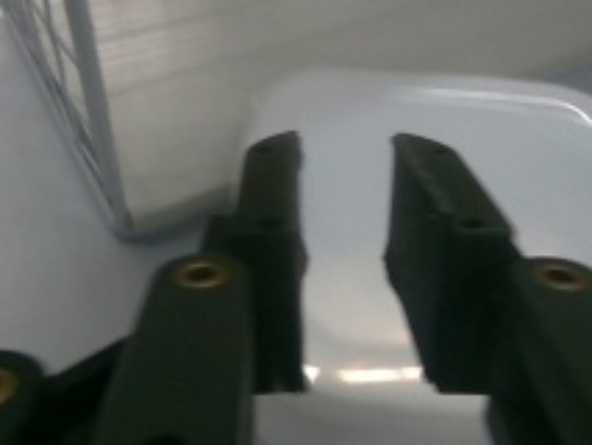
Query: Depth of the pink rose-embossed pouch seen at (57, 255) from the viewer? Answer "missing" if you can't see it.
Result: missing
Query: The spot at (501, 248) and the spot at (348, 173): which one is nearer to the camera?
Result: The spot at (501, 248)
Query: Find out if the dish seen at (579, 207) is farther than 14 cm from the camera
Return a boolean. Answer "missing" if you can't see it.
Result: True
